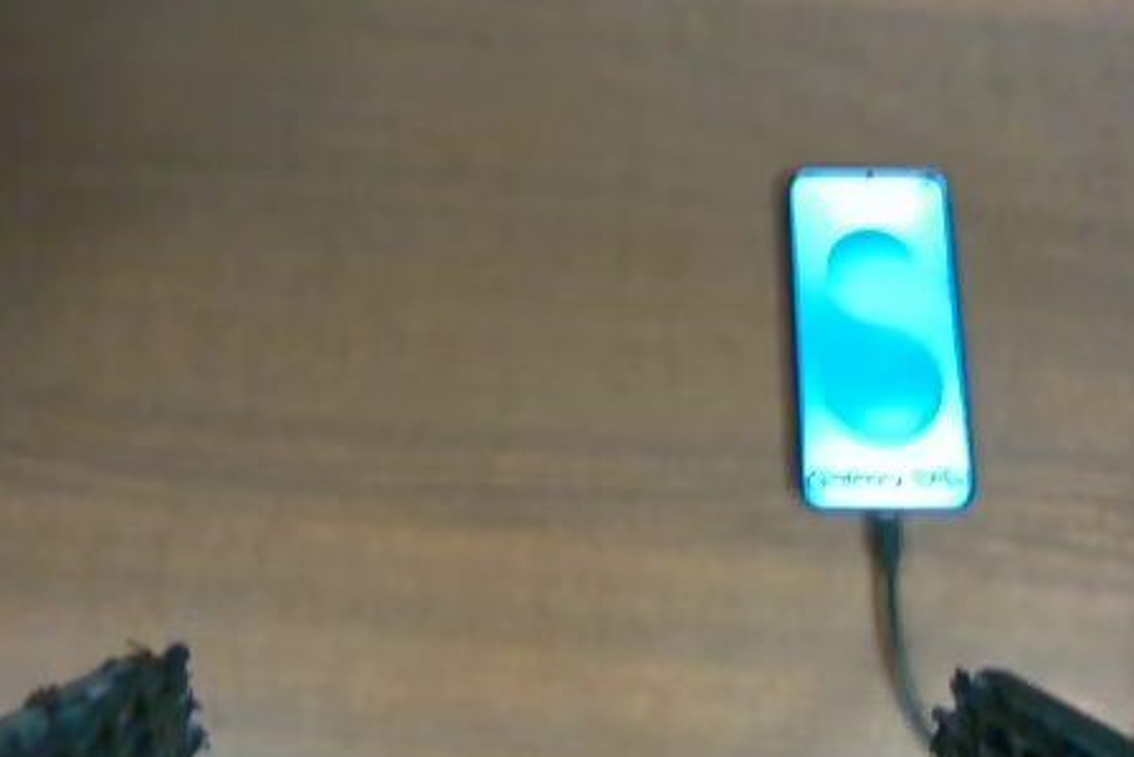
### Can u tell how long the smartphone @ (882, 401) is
0.159 m

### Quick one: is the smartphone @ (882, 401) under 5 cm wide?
nope

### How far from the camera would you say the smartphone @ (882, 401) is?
0.364 m

